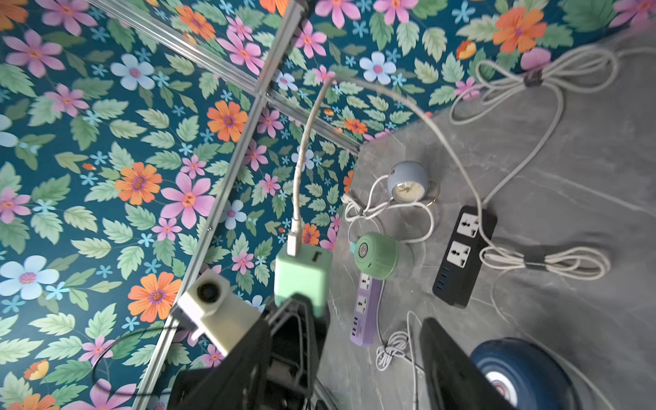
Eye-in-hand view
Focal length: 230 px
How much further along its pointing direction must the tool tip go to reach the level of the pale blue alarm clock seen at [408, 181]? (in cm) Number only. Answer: 37.3
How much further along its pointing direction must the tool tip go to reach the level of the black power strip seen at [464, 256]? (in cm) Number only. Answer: 23.9
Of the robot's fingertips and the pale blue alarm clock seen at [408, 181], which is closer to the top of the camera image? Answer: the pale blue alarm clock seen at [408, 181]
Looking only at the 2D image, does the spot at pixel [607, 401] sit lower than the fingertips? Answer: yes
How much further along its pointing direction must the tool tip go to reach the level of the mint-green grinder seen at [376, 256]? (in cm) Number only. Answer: 28.9
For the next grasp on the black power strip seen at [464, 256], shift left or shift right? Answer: right
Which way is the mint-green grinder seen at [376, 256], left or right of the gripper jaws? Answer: right
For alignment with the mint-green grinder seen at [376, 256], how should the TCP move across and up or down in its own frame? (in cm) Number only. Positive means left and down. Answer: [-7.0, 20.0]
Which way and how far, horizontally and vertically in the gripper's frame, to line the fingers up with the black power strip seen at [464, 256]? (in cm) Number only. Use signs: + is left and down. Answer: [-20.5, 15.8]
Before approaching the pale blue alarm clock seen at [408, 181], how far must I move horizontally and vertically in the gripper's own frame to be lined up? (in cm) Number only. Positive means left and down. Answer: [-13.9, 9.0]
